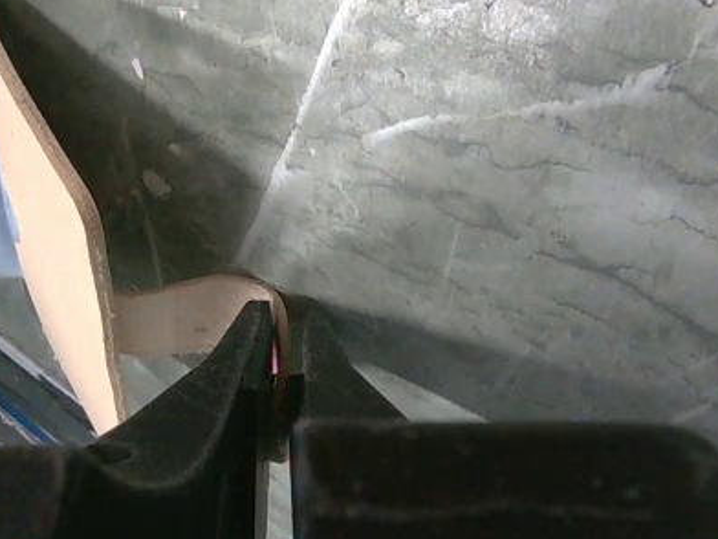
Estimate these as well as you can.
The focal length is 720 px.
Prompt: Please compute the straight-line distance between the holder at <48, 226> and point <696, 415>. Answer in cm.
Response: 12.7 cm

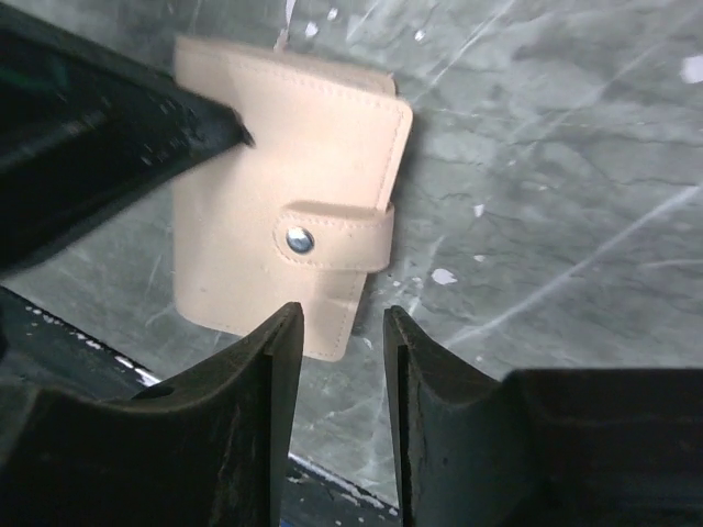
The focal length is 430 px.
Prompt: Please compute the straight-line distance between point <512, 108> and the card holder at <288, 198>. Answer in cm.
Response: 7.7 cm

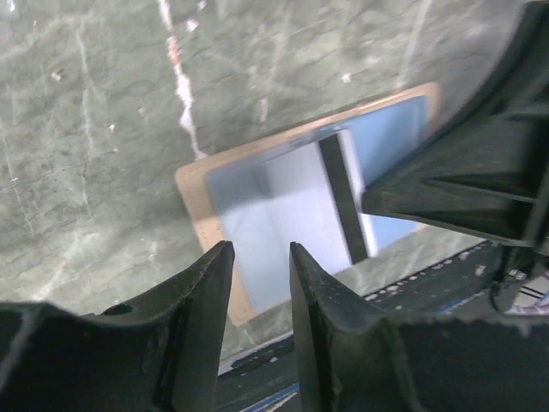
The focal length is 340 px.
Prompt: Please compute the straight-line distance between the pale credit card at <313, 207> and point <260, 221>. Answer in cm.
Response: 3.2 cm

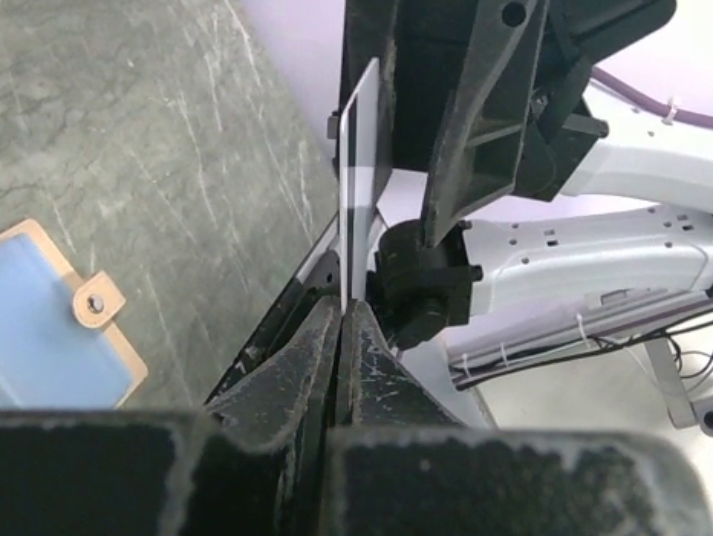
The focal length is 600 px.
Prompt: Please compute the straight-line distance between point <540, 368> and the card at <360, 163>. Answer in cm.
Response: 74.9 cm

